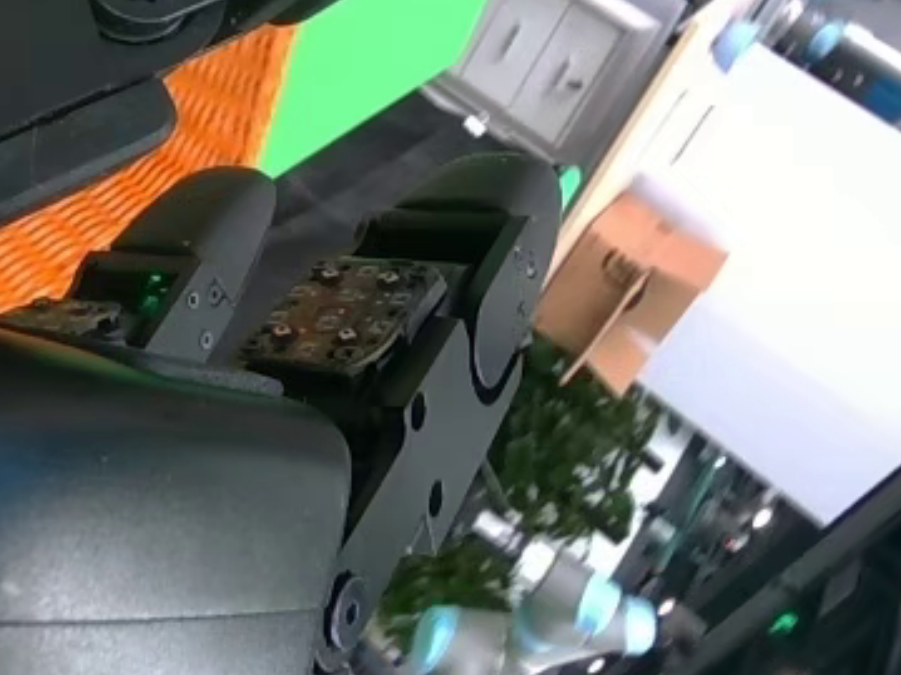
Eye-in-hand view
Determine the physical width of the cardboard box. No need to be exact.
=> 0.4 m
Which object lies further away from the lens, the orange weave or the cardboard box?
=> The cardboard box
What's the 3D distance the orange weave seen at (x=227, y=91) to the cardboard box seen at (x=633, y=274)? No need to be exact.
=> 2.0 m
